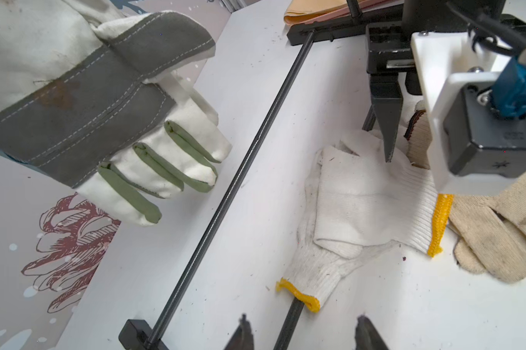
Seen from the wrist camera, the knitted glove located at 49,69 is offset from the fingertips by 18.9 centimetres left.
To be aimed dead at the knitted glove located at 49,69, I should move in my camera view up.
The knitted glove located at 49,69 lies at roughly 19.5 centimetres from the camera.
